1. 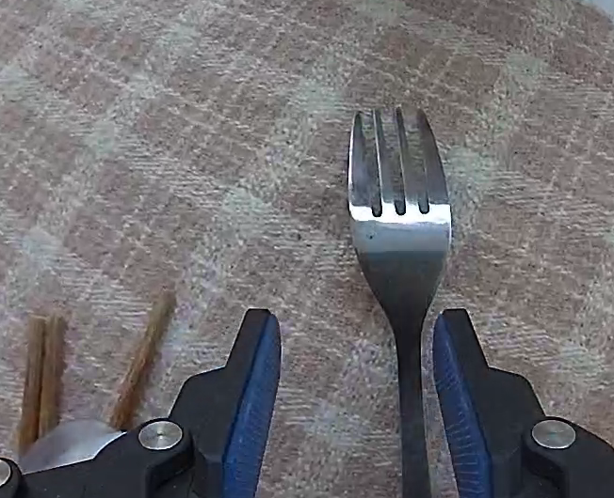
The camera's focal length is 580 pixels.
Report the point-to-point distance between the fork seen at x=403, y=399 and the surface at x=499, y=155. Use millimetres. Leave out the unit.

70

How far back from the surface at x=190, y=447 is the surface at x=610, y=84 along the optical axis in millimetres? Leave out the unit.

73

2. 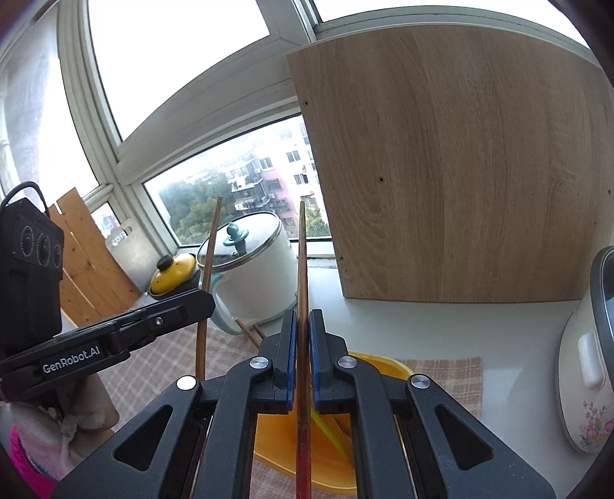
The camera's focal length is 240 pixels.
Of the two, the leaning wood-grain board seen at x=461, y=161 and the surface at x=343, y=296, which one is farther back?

surface at x=343, y=296

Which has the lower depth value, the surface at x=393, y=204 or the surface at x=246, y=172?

surface at x=393, y=204

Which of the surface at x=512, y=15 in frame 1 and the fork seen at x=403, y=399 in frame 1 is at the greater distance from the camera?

surface at x=512, y=15 in frame 1

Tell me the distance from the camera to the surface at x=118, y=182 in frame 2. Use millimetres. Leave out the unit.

587

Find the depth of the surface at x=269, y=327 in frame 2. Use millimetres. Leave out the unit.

412

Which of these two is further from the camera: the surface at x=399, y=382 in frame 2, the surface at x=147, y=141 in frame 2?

surface at x=147, y=141 in frame 2

